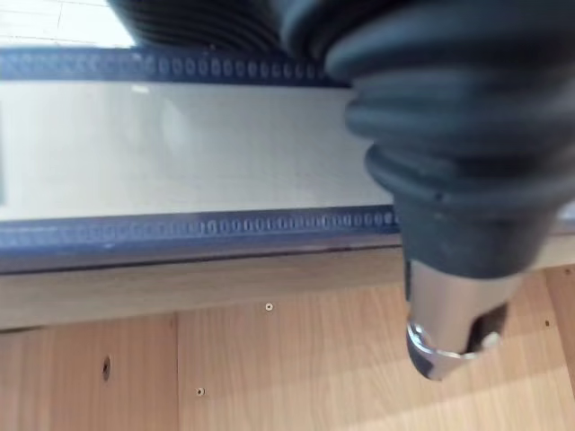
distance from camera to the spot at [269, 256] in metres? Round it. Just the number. 0.09
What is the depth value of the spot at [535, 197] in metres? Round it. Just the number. 0.05
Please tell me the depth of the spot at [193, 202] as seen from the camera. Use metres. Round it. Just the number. 0.07
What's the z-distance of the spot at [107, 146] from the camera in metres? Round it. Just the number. 0.06
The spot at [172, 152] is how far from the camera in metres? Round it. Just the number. 0.07
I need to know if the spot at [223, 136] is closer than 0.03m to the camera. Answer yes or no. No.
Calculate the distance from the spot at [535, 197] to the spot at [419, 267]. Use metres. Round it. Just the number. 0.03
